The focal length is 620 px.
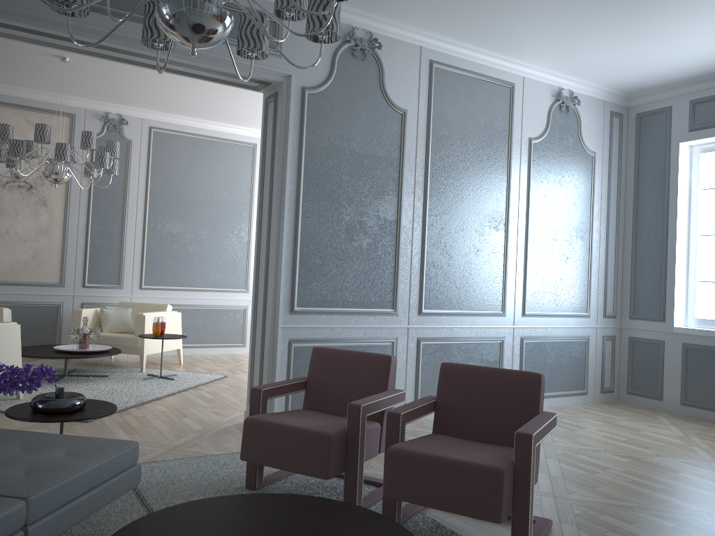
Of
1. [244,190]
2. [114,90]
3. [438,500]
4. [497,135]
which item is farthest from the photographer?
[244,190]

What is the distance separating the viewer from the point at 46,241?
6.43 meters

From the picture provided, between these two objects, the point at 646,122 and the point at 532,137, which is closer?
the point at 532,137

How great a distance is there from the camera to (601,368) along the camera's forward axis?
544 centimetres

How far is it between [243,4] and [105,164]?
2112 millimetres

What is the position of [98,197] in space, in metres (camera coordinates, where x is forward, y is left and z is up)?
(6.70, 2.81, 0.65)

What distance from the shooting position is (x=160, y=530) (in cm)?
176

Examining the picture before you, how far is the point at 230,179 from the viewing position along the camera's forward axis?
7.47m

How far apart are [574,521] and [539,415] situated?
528 mm

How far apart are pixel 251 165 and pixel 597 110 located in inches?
160

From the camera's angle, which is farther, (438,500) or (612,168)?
(612,168)

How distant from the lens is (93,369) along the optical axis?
578 cm

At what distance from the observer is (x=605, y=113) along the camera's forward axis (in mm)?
5474

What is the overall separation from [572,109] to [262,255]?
3018 mm

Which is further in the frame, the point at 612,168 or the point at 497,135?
the point at 612,168

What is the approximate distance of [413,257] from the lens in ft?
14.4

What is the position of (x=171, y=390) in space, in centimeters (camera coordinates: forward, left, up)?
(496, 149, -107)

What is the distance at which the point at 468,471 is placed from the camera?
84.6 inches

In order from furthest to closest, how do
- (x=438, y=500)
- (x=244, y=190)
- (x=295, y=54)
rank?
(x=244, y=190)
(x=295, y=54)
(x=438, y=500)

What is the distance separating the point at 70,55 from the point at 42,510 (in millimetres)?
4560

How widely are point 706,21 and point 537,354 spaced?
2646 mm

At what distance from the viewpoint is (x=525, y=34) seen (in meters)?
4.33

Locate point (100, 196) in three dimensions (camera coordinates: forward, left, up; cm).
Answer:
(671, 279, 66)
